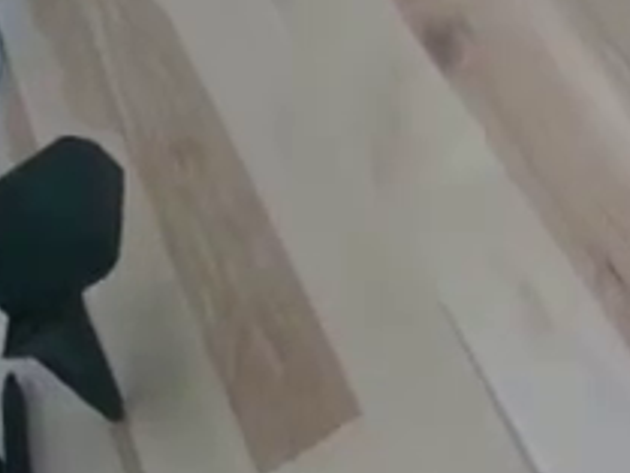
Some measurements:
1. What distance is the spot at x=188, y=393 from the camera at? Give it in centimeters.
approximately 38.1 cm
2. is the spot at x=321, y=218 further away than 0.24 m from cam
yes
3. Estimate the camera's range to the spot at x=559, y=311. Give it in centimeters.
approximately 32.1 cm
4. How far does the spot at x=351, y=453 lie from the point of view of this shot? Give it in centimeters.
approximately 33.5 cm
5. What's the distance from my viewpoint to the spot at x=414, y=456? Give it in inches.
approximately 12.7 in
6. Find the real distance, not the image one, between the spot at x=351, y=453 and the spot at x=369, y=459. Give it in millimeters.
approximately 8 mm
